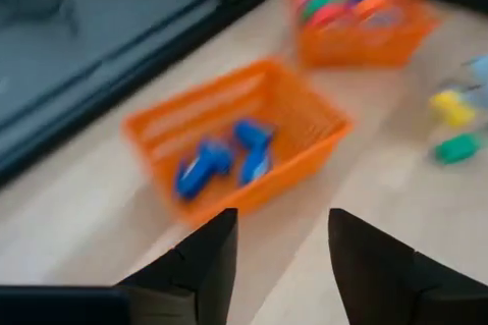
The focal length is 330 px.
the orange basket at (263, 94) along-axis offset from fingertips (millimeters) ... 234
